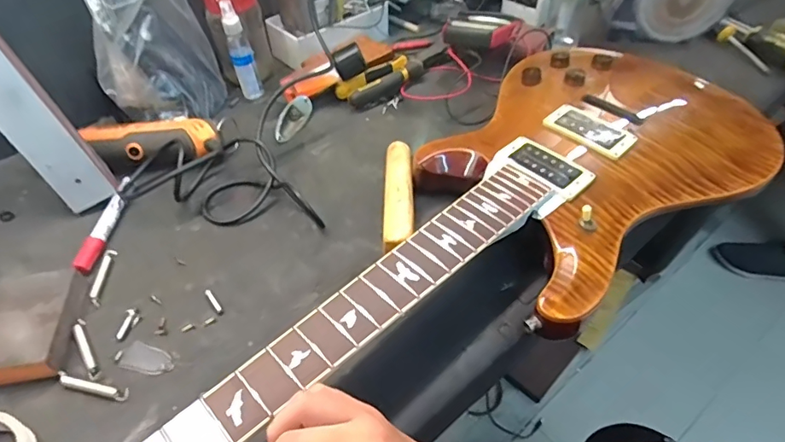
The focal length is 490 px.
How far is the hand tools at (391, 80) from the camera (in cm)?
72.0
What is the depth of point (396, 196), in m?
0.526
